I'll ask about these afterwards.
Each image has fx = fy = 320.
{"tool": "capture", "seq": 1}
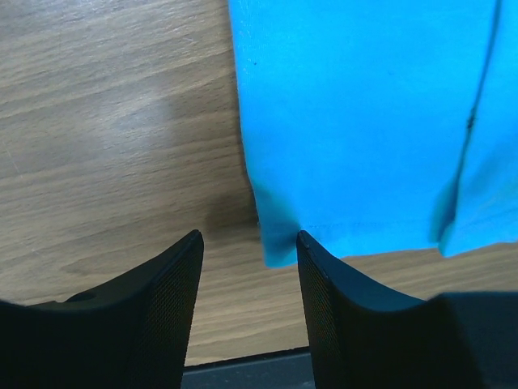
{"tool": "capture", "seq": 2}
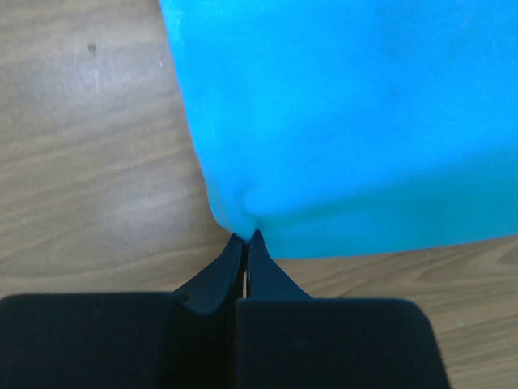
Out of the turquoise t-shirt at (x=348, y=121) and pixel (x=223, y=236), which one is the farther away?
Seen from the camera, of the turquoise t-shirt at (x=348, y=121) and pixel (x=223, y=236) the further one is pixel (x=223, y=236).
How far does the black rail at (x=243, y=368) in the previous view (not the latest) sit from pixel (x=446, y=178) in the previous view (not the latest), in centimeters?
From pixel (x=446, y=178) in the previous view (not the latest) to the black rail at (x=243, y=368) in the previous view (not the latest) it is 18.9 centimeters.
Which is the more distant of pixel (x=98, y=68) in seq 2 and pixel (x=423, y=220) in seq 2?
When pixel (x=98, y=68) in seq 2 and pixel (x=423, y=220) in seq 2 are compared by camera distance, the farther is pixel (x=423, y=220) in seq 2.
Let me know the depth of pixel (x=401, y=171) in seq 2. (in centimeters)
Judging by eye, pixel (x=401, y=171) in seq 2 is 13.9 centimeters from the camera.
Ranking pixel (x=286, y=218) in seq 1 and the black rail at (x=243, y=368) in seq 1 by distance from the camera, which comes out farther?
Ranking pixel (x=286, y=218) in seq 1 and the black rail at (x=243, y=368) in seq 1 by depth, the farther comes out as the black rail at (x=243, y=368) in seq 1.
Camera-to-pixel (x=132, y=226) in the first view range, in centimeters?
The depth of pixel (x=132, y=226) in the first view is 15.4 centimeters.
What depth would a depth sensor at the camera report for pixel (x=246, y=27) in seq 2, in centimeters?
The distance from the camera to pixel (x=246, y=27) in seq 2 is 11.6 centimeters.
